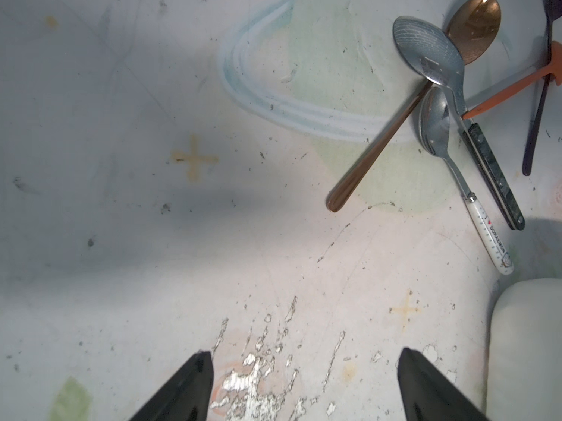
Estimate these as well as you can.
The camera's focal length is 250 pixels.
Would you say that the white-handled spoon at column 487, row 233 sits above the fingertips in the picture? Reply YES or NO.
YES

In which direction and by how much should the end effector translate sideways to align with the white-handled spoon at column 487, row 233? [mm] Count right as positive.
+158

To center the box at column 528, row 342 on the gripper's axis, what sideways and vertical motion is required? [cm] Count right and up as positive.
(+17.6, -9.2)

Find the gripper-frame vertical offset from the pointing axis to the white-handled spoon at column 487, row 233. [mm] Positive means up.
-31

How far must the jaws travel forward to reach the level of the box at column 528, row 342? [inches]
2.7

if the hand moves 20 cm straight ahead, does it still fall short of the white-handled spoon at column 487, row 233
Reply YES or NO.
NO

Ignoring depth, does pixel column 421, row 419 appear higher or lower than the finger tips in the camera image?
lower

